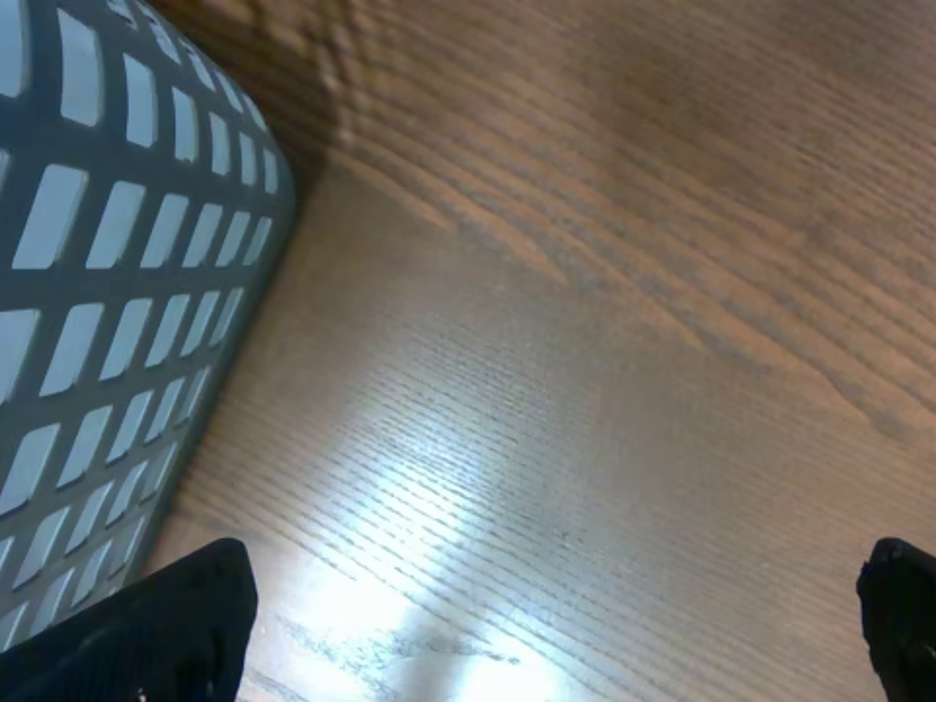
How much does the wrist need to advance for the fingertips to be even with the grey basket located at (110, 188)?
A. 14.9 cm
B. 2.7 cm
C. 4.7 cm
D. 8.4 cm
D

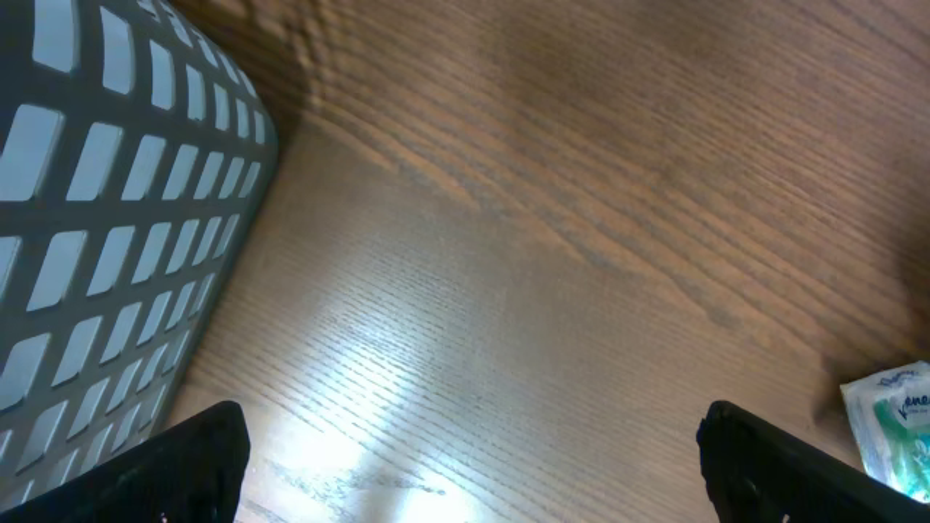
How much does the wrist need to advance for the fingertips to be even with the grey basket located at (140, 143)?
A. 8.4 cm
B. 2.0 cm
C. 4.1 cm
A

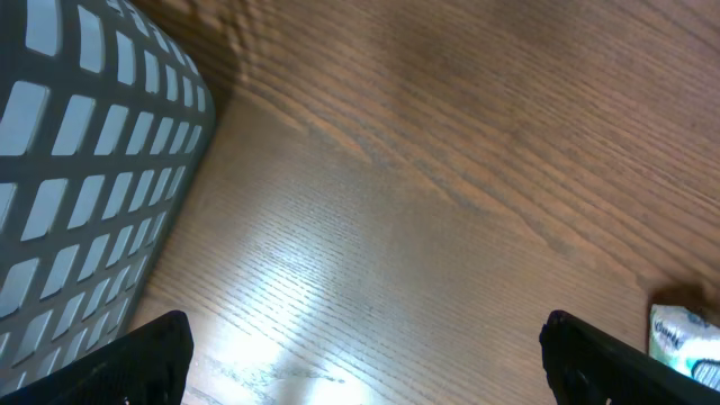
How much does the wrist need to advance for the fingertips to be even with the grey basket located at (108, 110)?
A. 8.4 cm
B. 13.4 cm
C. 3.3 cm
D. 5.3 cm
A

